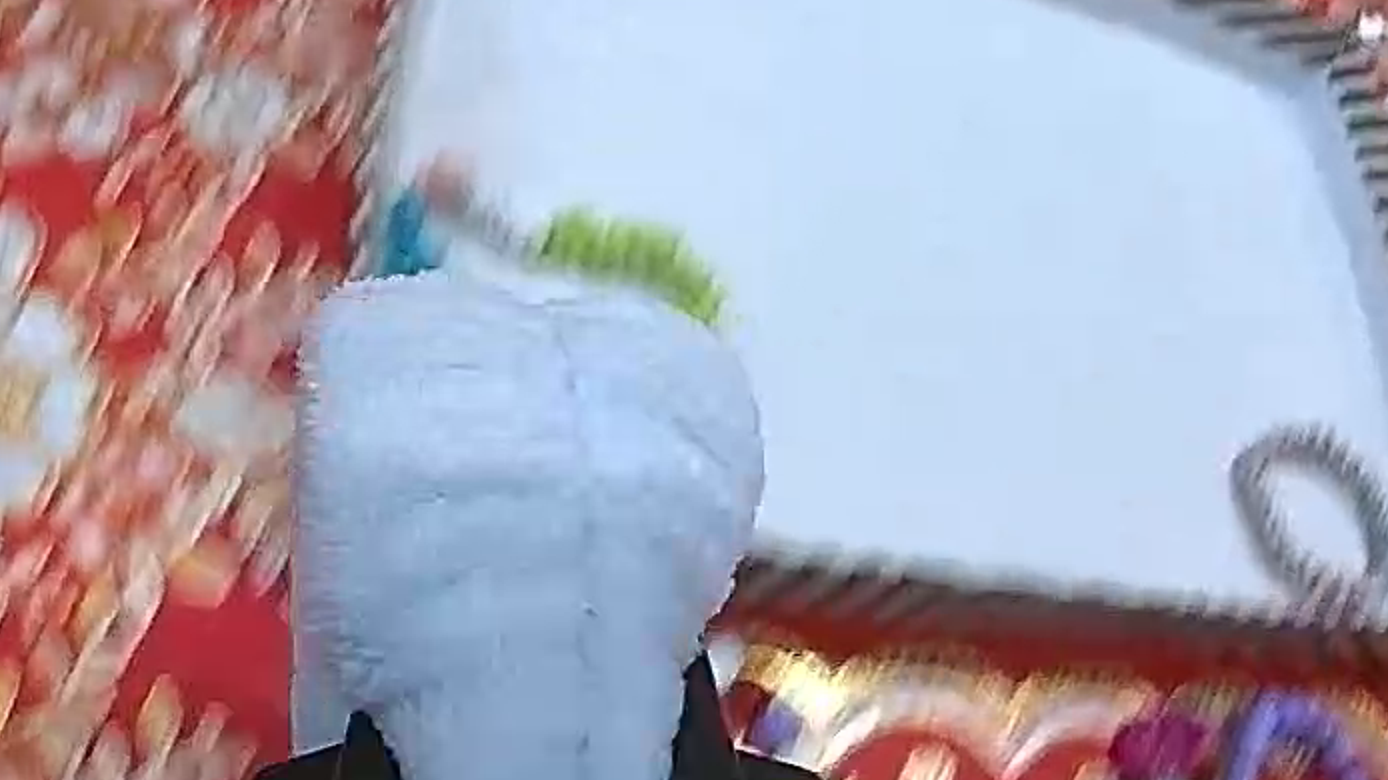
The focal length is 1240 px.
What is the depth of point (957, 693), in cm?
25.5
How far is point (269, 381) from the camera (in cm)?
25.5
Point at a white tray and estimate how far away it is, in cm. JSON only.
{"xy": [947, 187], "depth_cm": 32.1}
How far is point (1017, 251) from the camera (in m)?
0.316
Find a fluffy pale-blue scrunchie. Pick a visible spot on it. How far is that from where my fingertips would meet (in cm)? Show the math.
Where the fingertips would meet: at (525, 699), depth ≈ 13.1 cm
Fluffy pale-blue scrunchie: at (527, 585), depth ≈ 11.2 cm
Forward = object depth - fingertip depth = 11.2 - 13.1 = -1.9 cm
Right of the fingertips ≈ 0.0 cm
Down from the fingertips ≈ -1.6 cm
Distance = sqrt(forward^2 + right^2 + down^2) = sqrt((-1.9)^2 + 0.0^2 + (-1.6)^2) = 2.5 cm
